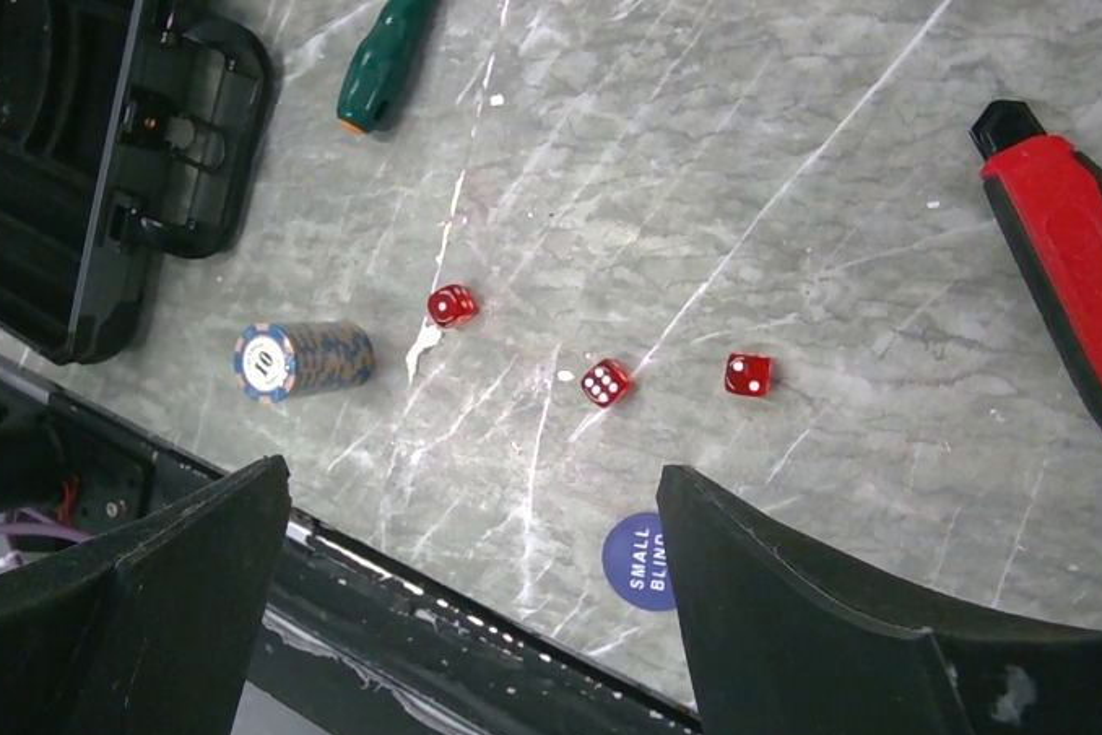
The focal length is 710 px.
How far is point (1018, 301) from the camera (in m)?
0.27
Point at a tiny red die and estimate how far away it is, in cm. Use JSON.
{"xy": [452, 308], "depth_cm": 35.7}
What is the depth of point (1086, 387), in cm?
25.5
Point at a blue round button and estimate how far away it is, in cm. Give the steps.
Location: (634, 545)
Endpoints: (627, 517), (643, 608)
Size in the image = √((643 − 627)² + (608 − 517)²) = 92 px
Actual size ≈ 4.5 cm
Distance from the camera = focal length × actual size / size in the image = 710 × 4.5 / 92 = 34.7 cm
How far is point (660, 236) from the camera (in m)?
0.33
